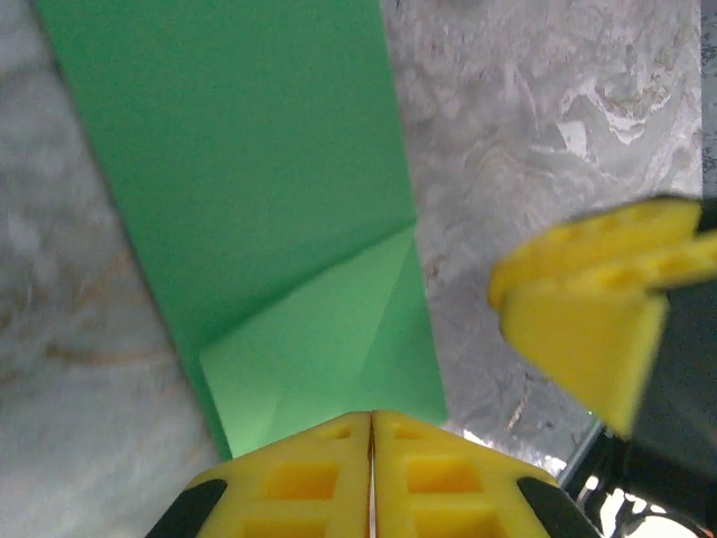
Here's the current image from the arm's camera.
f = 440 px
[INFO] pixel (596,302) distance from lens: 10 centimeters
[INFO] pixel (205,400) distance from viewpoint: 13 centimeters
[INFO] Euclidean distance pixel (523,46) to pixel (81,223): 20 centimeters
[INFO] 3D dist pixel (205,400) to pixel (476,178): 14 centimeters
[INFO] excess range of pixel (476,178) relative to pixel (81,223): 9 centimeters
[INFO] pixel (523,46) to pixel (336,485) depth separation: 15 centimeters
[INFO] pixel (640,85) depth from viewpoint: 30 centimeters
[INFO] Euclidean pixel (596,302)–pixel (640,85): 28 centimeters
